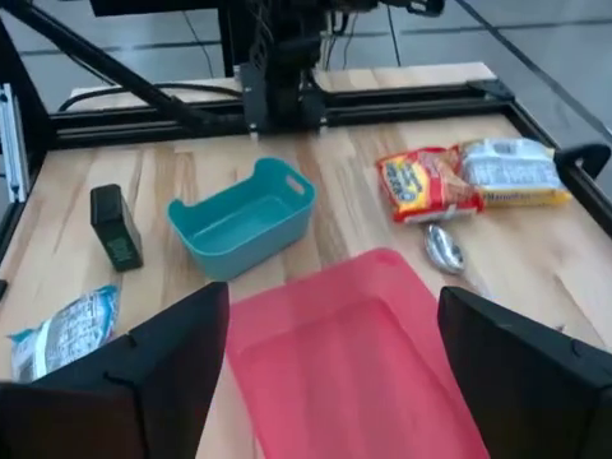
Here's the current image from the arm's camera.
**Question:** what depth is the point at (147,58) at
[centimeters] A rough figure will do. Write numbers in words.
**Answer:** Two hundred fifty-five centimetres

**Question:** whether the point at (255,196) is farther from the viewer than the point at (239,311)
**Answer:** Yes

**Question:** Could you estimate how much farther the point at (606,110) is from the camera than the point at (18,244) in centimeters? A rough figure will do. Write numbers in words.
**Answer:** One hundred ninety-one centimetres

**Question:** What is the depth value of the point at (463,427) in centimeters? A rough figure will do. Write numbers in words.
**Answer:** Thirty-six centimetres

